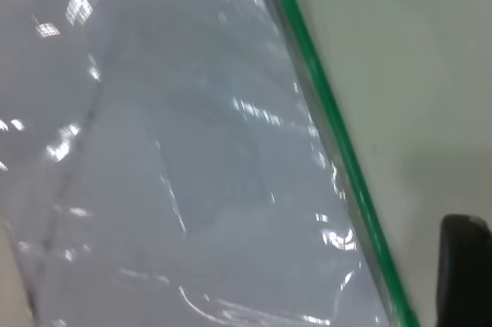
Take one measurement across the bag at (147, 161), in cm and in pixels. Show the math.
Actual size ≈ 23.6 cm
Edge pixels: (3, 215), (332, 93)
Size in the image = sqrt((332 - 3)^2 + (215 - 93)^2) = 351 px
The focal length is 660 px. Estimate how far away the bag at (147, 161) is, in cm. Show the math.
Distance = focal length * actual size / size in the image = 660 * 23.6 / 351 = 44.4 cm
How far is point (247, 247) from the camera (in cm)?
43.7
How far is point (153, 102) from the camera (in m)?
0.45
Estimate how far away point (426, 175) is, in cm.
43.5
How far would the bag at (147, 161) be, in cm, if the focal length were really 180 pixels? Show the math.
Distance = focal length * actual size / size in the image = 180 * 23.6 / 351 = 12.1 cm
